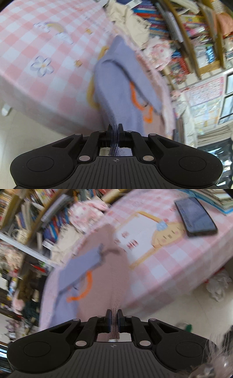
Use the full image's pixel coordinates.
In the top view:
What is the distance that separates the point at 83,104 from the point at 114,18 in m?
0.480

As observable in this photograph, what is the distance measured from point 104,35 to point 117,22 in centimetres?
21.0

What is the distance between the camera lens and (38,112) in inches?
4.67

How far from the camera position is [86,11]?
0.292 metres

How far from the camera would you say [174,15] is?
0.424 metres

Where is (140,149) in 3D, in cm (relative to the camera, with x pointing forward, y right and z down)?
(6.9, 1.6, 3.4)

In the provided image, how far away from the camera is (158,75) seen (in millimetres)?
709

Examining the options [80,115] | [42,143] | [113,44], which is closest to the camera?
[42,143]

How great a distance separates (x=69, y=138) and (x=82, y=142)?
0.038 ft

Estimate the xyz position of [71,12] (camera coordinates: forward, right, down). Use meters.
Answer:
(0.225, -0.137, -0.265)

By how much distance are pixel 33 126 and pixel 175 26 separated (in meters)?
0.725

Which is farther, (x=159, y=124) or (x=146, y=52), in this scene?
(x=146, y=52)

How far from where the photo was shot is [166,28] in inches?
21.41

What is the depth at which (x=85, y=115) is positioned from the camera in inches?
7.00

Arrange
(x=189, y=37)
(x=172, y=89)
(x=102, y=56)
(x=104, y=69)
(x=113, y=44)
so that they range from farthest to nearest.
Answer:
1. (x=172, y=89)
2. (x=189, y=37)
3. (x=113, y=44)
4. (x=102, y=56)
5. (x=104, y=69)

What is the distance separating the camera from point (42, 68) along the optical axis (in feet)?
0.448

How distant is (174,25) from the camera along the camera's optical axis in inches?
17.83

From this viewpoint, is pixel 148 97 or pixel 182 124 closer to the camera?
pixel 148 97

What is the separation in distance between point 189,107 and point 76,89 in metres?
1.913

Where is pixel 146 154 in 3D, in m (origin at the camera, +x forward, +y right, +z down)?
(0.063, 0.019, 0.035)

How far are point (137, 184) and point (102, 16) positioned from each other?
0.540 m

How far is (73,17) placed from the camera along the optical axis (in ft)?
0.746

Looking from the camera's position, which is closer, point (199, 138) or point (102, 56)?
point (102, 56)
